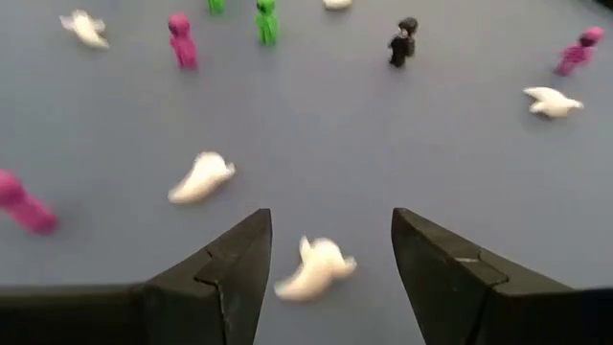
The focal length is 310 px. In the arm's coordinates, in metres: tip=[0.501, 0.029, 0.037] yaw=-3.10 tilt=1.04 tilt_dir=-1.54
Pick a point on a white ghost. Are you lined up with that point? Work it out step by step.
White ghost: pixel (324, 267)
Spot straight below the gripper: (329, 257)
Offset right in the picture: about -0.002 m
Offset up in the picture: about -0.004 m
Picture right, in the arm's axes = (cos(yaw), sin(yaw)) = (cos(-3.10), sin(-3.10)) = (-0.999, -0.042)
Picture up, in the arm's axes = (-sin(yaw), cos(yaw)) = (0.042, -0.999)
Move = offset right * picture right + offset up * picture up = -0.002 * (-0.999, -0.042) + (-0.004) * (0.042, -0.999) = (0.002, 0.004) m
New position = tip + move = (0.501, 0.029) + (0.002, 0.004) = (0.503, 0.033) m
Length of the move = sqrt(0.002^2 + 0.004^2) = 0.004 m
Lined up (within 0.02 m)? 0.004 < 0.02, so yes
